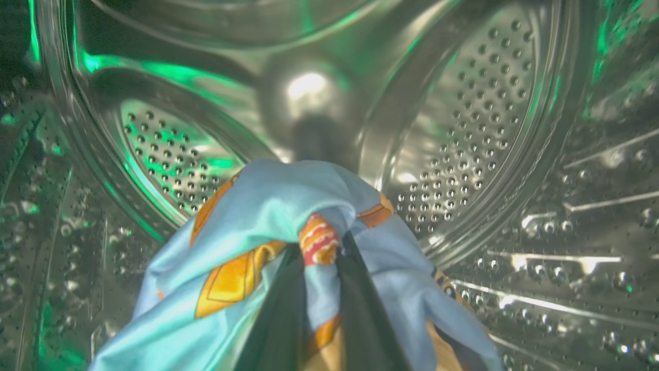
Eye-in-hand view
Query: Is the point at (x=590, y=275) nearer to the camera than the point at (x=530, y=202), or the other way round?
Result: the point at (x=590, y=275)
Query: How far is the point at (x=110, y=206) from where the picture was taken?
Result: ~286 mm
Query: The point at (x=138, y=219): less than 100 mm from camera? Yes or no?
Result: no
